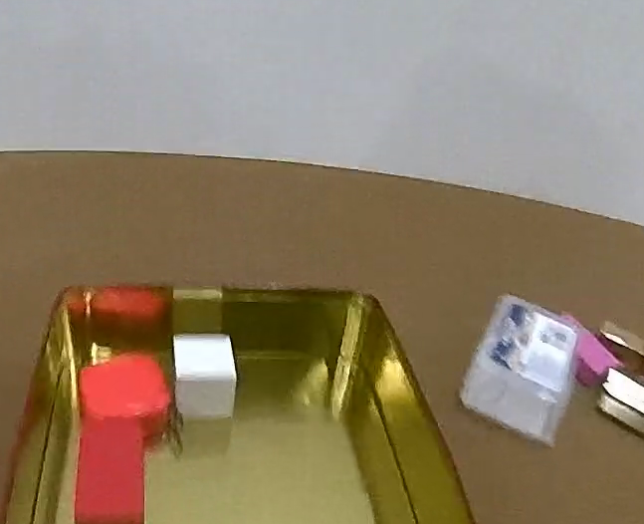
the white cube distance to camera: 32.1 centimetres
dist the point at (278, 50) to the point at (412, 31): 13.9 centimetres
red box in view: Y
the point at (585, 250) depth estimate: 56.4 centimetres
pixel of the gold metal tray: (409, 399)
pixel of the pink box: (589, 356)
